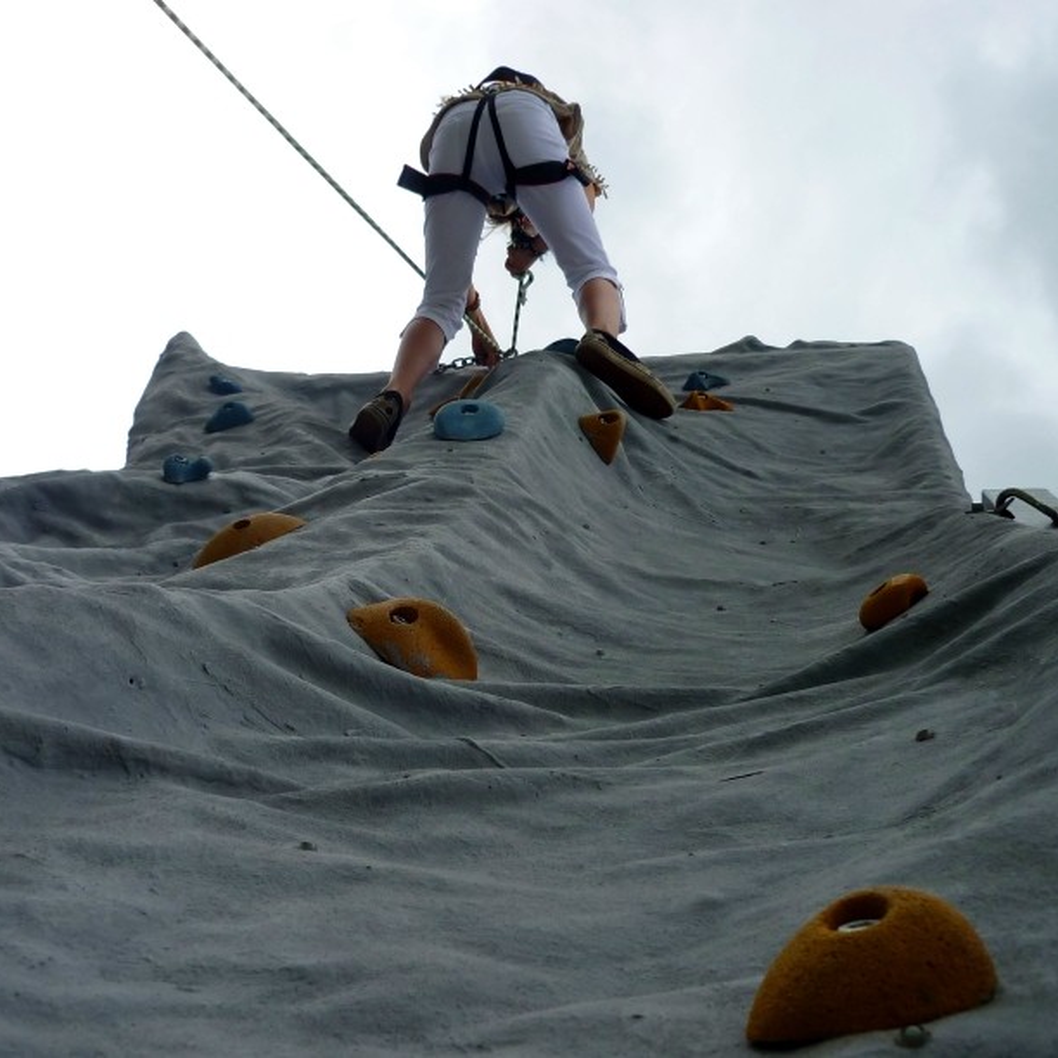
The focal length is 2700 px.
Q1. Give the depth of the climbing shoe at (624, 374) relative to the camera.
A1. 493 centimeters, roughly.

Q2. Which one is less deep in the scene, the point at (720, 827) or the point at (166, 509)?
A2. The point at (720, 827) is nearer the lens.

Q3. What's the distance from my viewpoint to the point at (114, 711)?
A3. Estimated at 308 centimeters.

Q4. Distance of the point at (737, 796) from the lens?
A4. The depth is 304 centimeters.

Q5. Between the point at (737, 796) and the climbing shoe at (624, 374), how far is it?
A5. Straight line: 198 centimeters.

